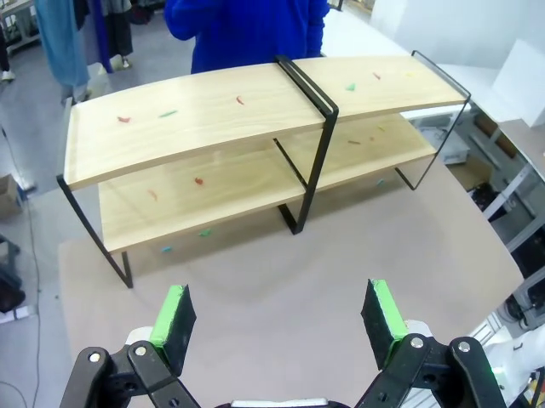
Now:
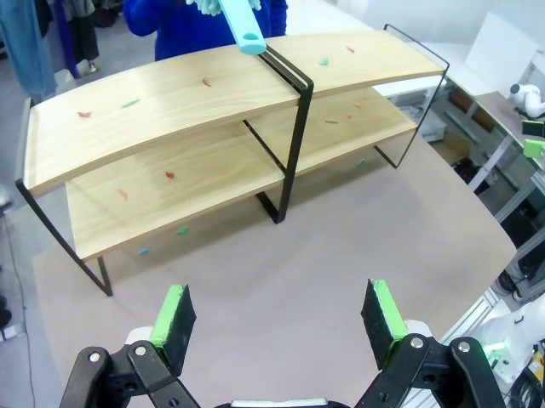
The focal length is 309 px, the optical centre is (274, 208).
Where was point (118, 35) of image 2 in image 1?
[153, 33]
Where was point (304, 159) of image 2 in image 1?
[325, 176]
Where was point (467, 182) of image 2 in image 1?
[484, 208]
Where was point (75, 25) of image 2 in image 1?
[110, 20]
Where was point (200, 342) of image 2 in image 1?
[212, 339]
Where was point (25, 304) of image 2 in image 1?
[41, 288]
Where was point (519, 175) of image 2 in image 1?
[537, 203]
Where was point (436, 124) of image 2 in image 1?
[459, 147]
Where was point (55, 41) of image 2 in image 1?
[90, 34]
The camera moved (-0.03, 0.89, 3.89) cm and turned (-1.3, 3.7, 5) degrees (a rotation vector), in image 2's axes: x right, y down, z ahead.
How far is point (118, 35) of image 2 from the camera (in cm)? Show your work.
In image 1: (153, 33)
Lens distortion: too large to triangulate
Depth by eye ≈ 285.9 cm
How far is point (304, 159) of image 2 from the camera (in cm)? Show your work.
In image 1: (325, 176)
Lens distortion: small
Corrected for the turn = (325, 176) rotated by (1.3, -3.7, -5) degrees = (302, 166)
Shift in y = 166 - 159 = 7 px, too small to triangulate
Depth by eye ≈ 60.7 cm
